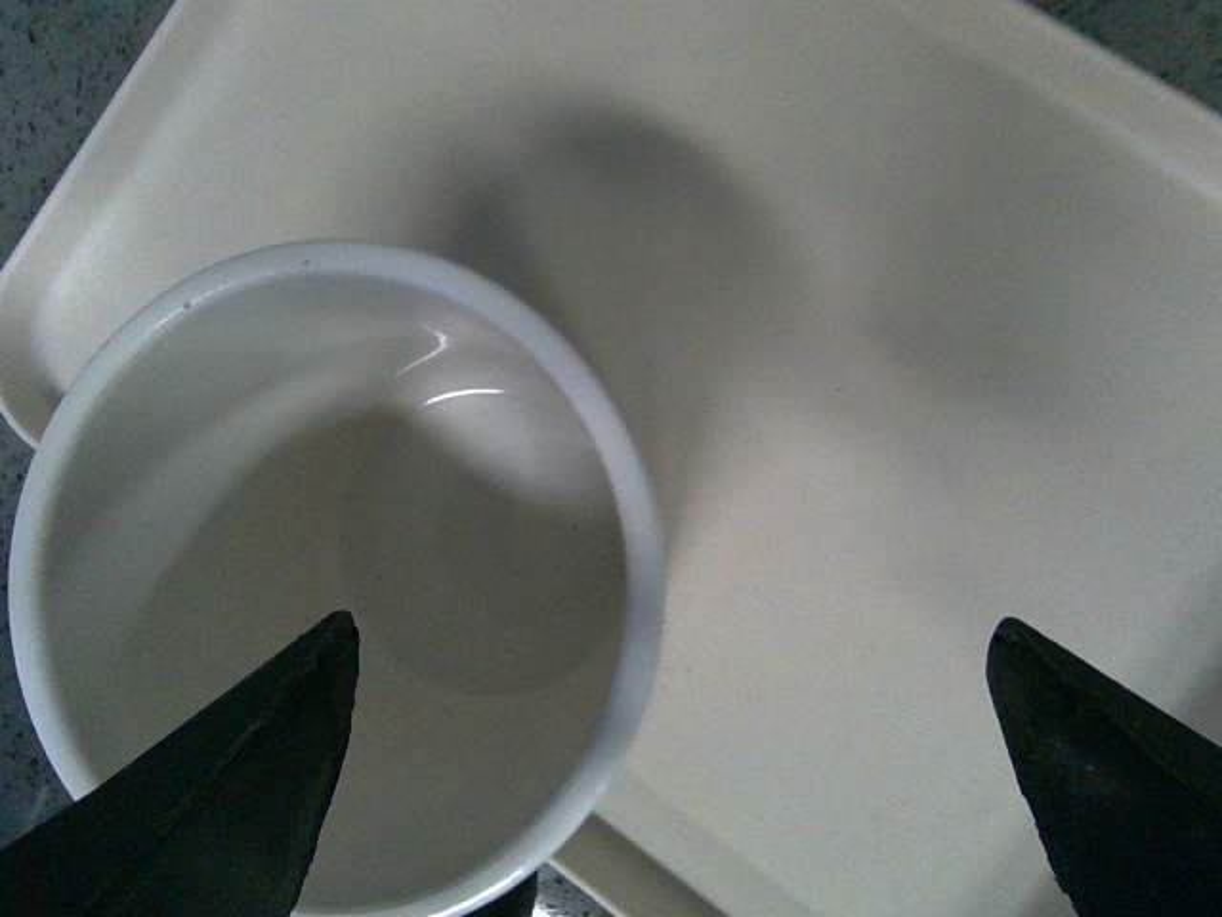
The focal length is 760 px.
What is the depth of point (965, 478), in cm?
16.6
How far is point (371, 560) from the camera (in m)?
0.176
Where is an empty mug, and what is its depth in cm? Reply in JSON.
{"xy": [327, 575], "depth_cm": 17.2}
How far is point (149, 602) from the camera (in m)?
0.118
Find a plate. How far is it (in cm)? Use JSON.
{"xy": [917, 383], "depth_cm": 16.8}
